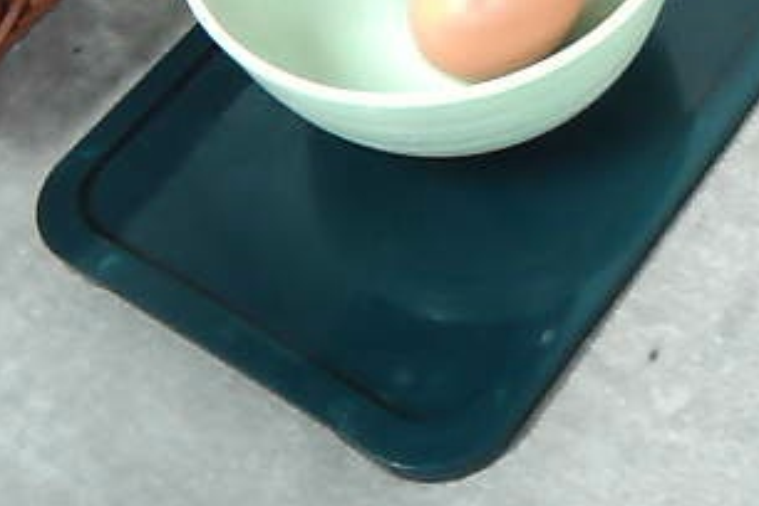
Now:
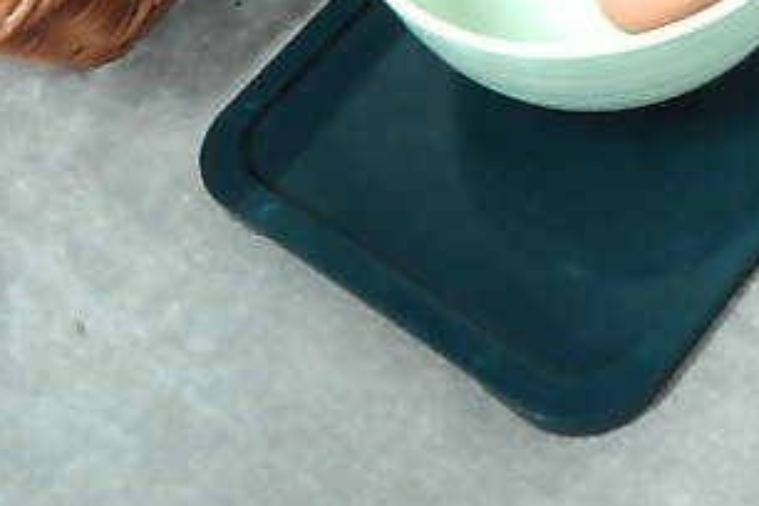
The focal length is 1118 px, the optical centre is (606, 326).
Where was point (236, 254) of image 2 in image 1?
[77, 308]
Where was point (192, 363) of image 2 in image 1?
[30, 423]
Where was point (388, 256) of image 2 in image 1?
[237, 306]
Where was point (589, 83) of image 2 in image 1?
[435, 130]
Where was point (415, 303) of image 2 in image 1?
[266, 353]
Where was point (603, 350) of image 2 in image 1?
[460, 395]
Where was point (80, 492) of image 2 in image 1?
out of view
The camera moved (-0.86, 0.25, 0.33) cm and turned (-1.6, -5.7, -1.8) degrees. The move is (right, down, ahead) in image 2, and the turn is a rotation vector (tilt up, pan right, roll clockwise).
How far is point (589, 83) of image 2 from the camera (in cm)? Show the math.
Same point in image 1: (435, 130)
Lens distortion: small
Without the rotation = (435, 130) rotated by (1.6, 5.7, 1.8) degrees = (554, 96)
Disparity in x = 554 − 589 = -35 px
Pixels from centre = 554 − 606 = -52 px
Depth = (focal length × move right − pixels from centre × move ahead) ÷ disparity = (1118 × (-0.86) − (-52) × 0.33) ÷ (-35) = (-961.48 − (-17.16)) ÷ (-35) = -944.32 ÷ (-35) = 27.0 cm
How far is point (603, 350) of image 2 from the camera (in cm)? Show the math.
Same point in image 1: (460, 395)
Lens distortion: small
Without the rotation = (460, 395) rotated by (1.6, 5.7, 1.8) degrees = (571, 360)
Disparity in x = 571 − 603 = -32 px
Pixels from centre = 571 − 606 = -35 px
Depth = (focal length × move right − pixels from centre × move ahead) ÷ disparity = (1118 × (-0.86) − (-35) × 0.33) ÷ (-32) = (-961.48 − (-11.55)) ÷ (-32) = -949.93 ÷ (-32) = 29.7 cm
